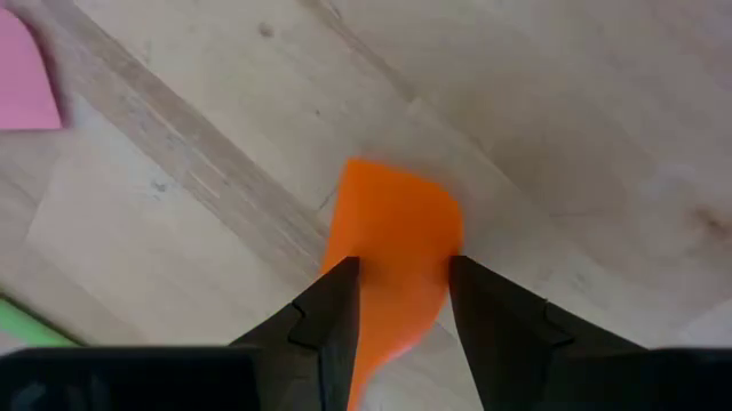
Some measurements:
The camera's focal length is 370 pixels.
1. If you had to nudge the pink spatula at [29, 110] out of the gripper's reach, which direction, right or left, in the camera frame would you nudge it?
Left.
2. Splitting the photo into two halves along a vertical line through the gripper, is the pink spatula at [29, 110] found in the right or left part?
Left.
